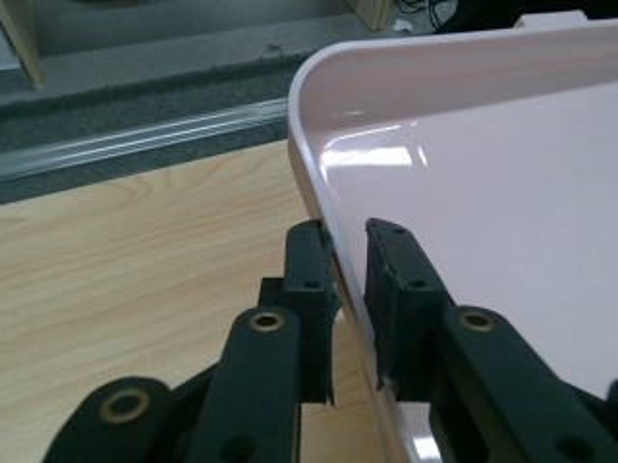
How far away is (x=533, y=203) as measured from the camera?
0.178 m

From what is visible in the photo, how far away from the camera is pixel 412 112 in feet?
0.598

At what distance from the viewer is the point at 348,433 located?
0.219 metres

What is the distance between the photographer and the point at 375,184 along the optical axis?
6.69 inches

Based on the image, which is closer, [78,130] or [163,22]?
[78,130]

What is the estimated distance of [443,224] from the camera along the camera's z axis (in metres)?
0.167

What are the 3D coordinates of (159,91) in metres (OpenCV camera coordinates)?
(-0.449, -0.419, 1.243)

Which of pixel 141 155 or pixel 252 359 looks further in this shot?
pixel 141 155

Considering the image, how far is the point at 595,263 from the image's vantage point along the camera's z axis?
0.562ft

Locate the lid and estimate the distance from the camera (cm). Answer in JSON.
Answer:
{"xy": [518, 193], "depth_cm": 17.9}

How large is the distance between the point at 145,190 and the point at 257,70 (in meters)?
1.160

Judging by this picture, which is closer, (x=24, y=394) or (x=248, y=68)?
(x=24, y=394)

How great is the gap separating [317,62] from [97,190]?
0.713 ft

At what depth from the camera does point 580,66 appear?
0.644 ft

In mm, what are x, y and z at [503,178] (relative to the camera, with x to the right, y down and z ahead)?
(83, -23, 181)

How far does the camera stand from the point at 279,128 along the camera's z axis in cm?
121.6

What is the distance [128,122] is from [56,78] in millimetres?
304

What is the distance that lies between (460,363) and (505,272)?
0.111 metres
